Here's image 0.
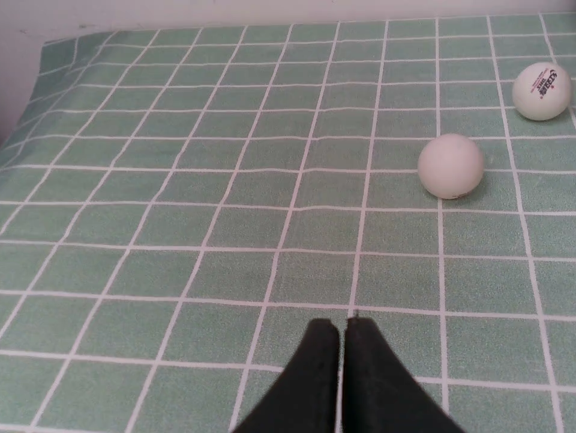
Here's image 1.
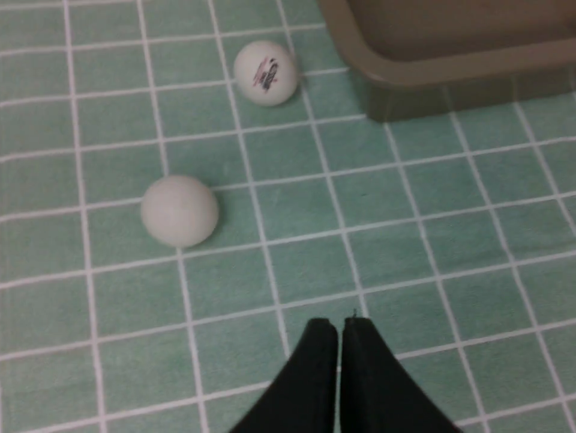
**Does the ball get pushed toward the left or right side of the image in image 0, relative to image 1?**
right

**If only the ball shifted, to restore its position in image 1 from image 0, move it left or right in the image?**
left

